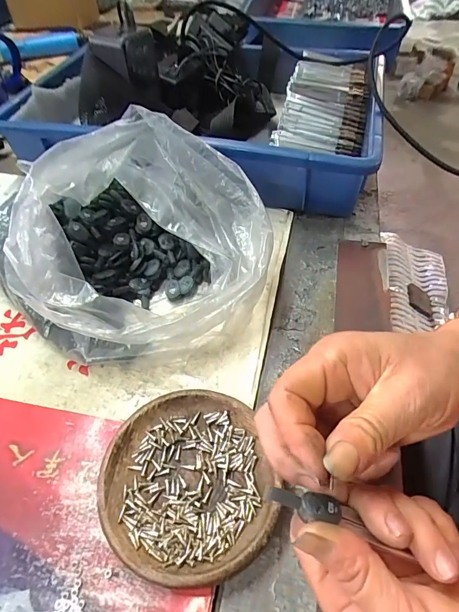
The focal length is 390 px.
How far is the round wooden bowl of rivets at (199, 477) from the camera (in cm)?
25.3
